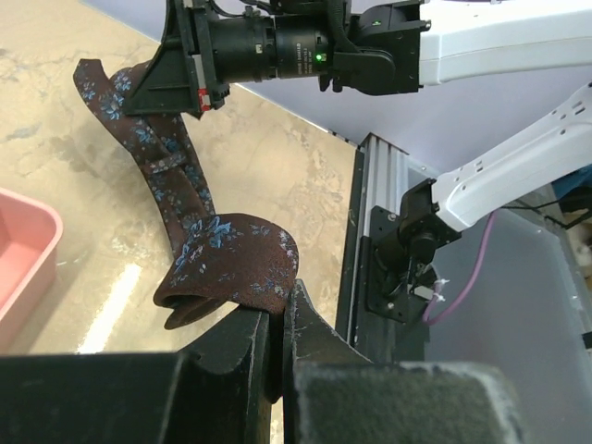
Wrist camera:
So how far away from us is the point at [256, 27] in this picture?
12.4in
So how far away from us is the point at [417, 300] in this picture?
22.0in
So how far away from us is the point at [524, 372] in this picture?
22.9in
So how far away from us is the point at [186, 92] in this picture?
13.5in
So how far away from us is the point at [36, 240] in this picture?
13.6in
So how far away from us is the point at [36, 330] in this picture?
13.0in
